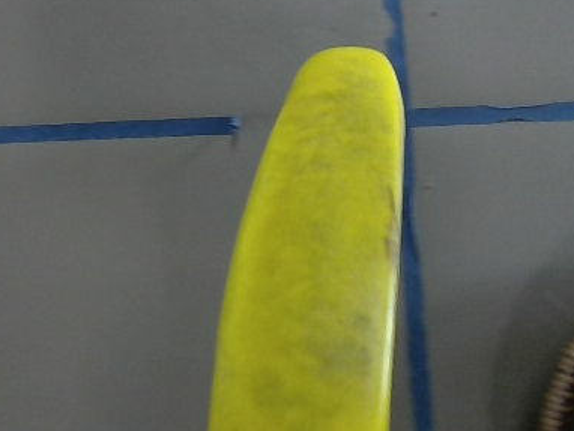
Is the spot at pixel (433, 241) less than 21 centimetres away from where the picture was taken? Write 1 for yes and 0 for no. 0
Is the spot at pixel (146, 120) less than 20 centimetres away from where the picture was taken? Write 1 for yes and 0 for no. 0
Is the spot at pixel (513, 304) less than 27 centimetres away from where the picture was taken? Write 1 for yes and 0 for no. 0
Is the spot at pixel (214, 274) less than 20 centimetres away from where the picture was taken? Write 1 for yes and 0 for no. 0
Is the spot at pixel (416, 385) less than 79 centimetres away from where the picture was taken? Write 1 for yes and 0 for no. 1
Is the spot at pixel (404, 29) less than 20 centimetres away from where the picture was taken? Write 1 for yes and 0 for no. 0
